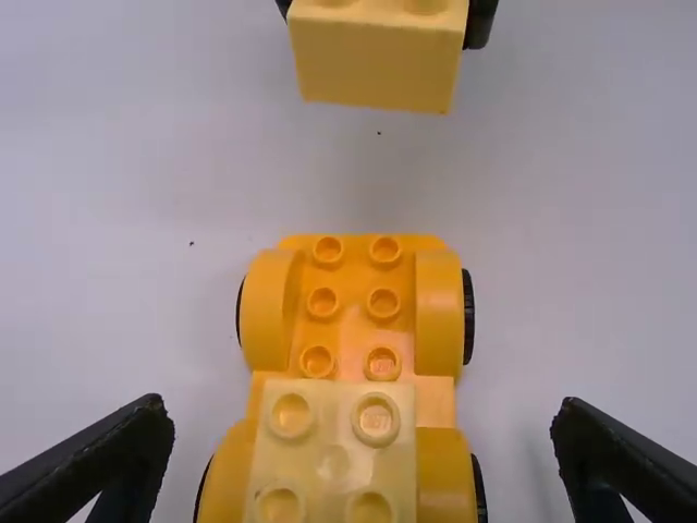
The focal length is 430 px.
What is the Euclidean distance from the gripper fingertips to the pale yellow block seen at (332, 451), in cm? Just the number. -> 1.6
